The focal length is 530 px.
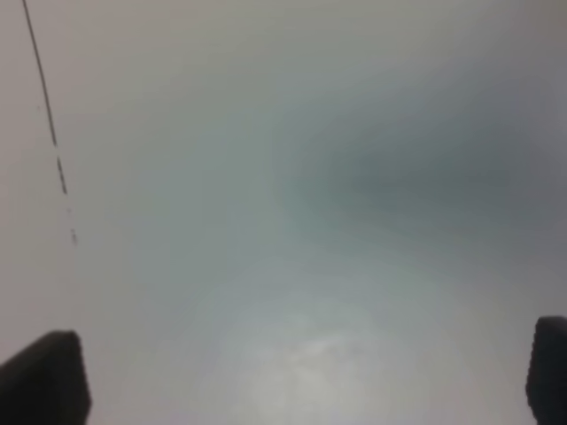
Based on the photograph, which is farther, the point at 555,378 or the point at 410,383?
the point at 410,383

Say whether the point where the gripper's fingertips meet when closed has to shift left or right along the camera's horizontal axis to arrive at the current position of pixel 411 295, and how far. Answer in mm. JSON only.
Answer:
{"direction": "right", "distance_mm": 74}

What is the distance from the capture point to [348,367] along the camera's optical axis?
32.8cm

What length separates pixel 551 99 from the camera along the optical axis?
314 mm

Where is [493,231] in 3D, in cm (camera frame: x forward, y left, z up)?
(31.7, -12.5, -0.9)

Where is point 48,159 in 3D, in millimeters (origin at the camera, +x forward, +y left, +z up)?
(376, 163, 39)

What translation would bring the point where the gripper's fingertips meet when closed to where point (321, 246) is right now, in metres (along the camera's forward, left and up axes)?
(0.216, -0.020, 0.011)

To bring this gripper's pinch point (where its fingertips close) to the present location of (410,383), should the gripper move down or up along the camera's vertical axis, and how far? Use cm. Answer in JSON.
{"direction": "down", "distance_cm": 7.0}

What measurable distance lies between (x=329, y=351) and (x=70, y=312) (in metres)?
0.18

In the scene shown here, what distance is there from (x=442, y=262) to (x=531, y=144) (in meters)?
0.09

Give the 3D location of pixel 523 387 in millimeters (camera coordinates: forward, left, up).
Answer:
(309, -138, -98)

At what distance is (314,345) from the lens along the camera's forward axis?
1.092 ft

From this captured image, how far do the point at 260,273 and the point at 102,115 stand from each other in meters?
0.15

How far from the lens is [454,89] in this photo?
12.80 inches

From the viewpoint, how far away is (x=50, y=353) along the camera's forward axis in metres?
0.10

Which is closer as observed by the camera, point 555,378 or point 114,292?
point 555,378

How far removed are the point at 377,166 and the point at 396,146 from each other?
1.6 cm

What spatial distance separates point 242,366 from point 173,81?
0.19 meters

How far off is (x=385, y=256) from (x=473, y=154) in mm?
80

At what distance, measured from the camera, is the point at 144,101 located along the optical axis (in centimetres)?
36.4

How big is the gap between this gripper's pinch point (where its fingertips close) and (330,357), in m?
0.22

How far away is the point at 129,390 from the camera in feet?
1.16

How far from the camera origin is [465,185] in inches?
12.64

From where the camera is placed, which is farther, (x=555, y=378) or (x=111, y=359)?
(x=111, y=359)

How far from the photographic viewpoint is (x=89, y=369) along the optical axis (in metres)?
0.36
